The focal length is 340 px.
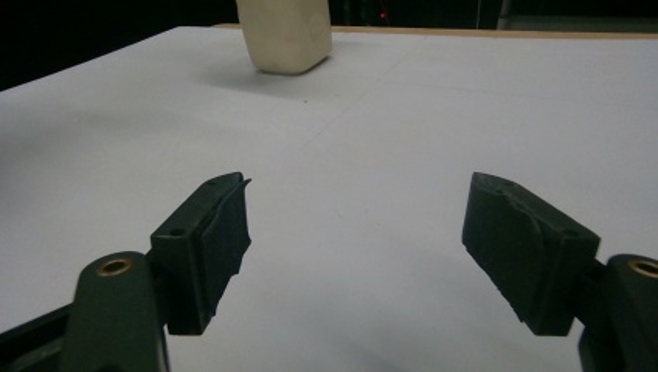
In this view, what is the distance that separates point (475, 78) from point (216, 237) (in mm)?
302

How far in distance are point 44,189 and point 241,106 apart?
0.17m

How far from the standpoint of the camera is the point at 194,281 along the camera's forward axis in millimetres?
70

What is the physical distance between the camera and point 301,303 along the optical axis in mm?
156

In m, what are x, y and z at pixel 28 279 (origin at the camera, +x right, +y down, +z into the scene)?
(-0.168, 0.053, 0.187)

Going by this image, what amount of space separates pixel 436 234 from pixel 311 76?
0.25 metres

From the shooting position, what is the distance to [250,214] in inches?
8.11

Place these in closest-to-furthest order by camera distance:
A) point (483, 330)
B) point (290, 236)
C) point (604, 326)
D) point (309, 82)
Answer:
point (604, 326), point (483, 330), point (290, 236), point (309, 82)

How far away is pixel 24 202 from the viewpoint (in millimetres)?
248

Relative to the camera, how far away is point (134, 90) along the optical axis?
0.41 m

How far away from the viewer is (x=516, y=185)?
9.0 cm

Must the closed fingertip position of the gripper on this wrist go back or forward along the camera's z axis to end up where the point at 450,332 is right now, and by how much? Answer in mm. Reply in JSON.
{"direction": "forward", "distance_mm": 24}

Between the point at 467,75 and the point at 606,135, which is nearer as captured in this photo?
the point at 606,135

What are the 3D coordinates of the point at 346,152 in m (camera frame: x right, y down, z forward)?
(0.013, -0.024, 0.245)

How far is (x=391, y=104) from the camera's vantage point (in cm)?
29.1

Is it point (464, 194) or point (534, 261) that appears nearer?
point (534, 261)

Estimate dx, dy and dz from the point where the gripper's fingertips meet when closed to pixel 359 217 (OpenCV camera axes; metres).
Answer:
(0.009, 0.012, 0.080)

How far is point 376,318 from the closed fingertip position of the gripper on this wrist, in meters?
0.06

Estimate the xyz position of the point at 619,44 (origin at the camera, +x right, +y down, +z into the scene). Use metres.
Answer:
(0.279, -0.136, 0.321)

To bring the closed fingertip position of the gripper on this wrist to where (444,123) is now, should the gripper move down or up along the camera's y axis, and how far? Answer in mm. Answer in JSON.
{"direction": "up", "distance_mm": 55}

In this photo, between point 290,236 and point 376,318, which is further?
point 290,236

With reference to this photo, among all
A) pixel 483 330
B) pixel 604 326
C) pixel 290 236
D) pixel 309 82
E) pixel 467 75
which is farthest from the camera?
pixel 309 82

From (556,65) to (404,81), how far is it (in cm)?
13.7

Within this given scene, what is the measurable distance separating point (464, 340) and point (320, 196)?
0.11m

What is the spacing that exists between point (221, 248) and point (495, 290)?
0.12m

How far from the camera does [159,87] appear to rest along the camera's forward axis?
40.6 cm

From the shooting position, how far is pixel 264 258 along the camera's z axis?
0.586 feet
